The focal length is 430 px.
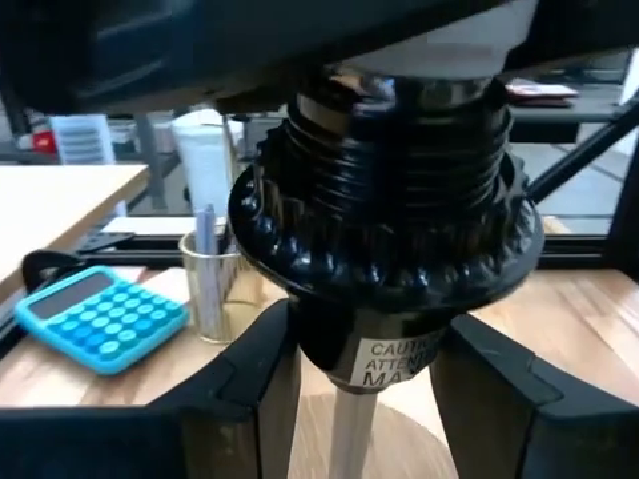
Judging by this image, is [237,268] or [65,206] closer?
[237,268]

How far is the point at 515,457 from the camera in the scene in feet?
0.206

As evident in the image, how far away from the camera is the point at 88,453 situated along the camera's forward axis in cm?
3.6

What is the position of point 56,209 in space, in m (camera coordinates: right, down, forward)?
(-0.466, -0.053, 0.764)

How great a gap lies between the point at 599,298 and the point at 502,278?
0.548m

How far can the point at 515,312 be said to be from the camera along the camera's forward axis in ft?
1.623

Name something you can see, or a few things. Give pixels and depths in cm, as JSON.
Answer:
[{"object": "pen cup", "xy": [212, 288], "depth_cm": 44.3}, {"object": "black ribbed socket", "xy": [381, 228], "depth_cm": 6.7}, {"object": "blue calculator", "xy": [101, 313], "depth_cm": 44.6}]

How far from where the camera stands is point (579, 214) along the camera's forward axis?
257.0 centimetres

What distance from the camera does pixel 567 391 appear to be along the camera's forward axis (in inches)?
2.43

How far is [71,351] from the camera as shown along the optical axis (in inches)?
16.05

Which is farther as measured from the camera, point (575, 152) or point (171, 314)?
point (575, 152)

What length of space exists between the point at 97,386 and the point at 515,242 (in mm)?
416

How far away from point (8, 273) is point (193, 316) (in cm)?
29.2

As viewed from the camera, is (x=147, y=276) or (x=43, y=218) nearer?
(x=147, y=276)

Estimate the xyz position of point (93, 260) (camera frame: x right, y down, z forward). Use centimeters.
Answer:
(-29.9, 2.7, 57.2)

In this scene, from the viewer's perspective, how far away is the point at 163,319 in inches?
17.37

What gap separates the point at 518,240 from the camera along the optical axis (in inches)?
2.97

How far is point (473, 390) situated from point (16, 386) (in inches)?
17.77
